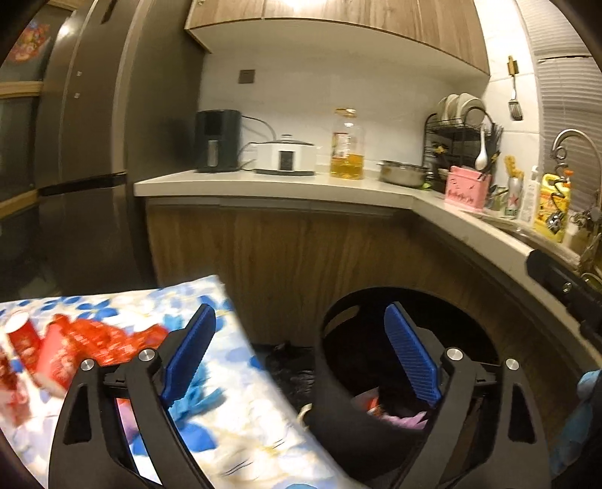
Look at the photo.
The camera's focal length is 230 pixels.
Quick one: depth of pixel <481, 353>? roughly 0.203 metres
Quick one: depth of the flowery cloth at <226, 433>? roughly 0.167 metres
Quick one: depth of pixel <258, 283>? roughly 0.828 metres
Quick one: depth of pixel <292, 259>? roughly 0.794 metres
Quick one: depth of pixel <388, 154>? roughly 1.167 metres
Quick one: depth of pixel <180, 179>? roughly 0.721 metres
